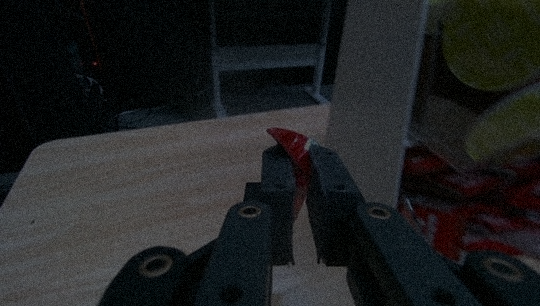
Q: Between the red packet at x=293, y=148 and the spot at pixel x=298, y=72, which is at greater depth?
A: spot at pixel x=298, y=72
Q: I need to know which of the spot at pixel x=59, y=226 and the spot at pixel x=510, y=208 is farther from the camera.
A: spot at pixel x=59, y=226
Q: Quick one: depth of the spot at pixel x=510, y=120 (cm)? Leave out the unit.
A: 12.5
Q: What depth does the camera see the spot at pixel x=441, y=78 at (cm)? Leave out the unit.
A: 14.7
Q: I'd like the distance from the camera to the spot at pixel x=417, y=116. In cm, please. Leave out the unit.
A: 16.7
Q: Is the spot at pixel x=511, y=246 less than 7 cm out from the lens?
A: Nope
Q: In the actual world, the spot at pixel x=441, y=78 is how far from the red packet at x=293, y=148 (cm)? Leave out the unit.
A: 9.9
